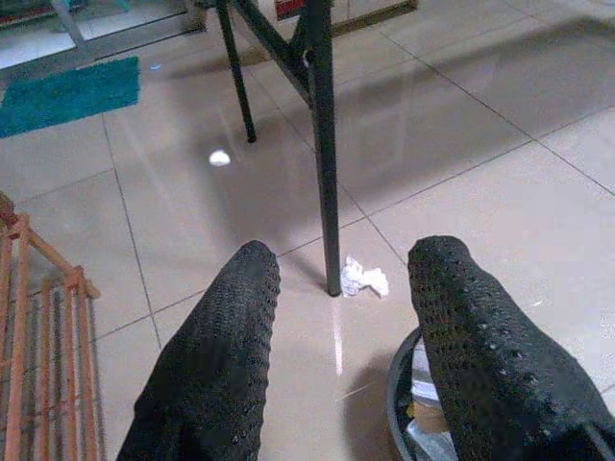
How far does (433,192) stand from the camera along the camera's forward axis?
3.205ft

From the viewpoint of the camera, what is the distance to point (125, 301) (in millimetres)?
867

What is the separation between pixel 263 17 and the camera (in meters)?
0.613

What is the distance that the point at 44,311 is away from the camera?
2.706 ft

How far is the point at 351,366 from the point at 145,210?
0.654 m

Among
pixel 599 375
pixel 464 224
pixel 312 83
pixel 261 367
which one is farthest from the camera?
pixel 464 224

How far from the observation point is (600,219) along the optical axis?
2.896 ft

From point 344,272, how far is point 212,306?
2.643 ft

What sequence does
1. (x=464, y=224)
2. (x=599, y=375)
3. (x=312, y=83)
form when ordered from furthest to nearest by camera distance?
1. (x=464, y=224)
2. (x=599, y=375)
3. (x=312, y=83)

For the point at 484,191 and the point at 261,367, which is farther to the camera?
the point at 484,191

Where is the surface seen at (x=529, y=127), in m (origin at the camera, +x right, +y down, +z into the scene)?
(0.608, -0.283, 1.071)

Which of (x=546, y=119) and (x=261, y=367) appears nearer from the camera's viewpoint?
(x=261, y=367)

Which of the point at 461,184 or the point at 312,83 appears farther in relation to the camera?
the point at 461,184

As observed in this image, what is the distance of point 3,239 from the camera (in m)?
0.659

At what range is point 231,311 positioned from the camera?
7.0cm

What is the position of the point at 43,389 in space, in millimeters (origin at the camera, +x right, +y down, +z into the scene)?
(-485, 292, 702)

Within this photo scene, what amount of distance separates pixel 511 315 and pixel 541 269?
894 millimetres

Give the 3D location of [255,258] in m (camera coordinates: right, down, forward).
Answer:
(-0.013, 0.007, 0.093)

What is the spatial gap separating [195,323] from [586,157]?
1193 millimetres

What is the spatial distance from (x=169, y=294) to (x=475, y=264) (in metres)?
0.872

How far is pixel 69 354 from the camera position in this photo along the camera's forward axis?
75.7 centimetres

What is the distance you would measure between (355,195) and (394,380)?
57.5cm

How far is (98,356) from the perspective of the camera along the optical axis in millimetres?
798
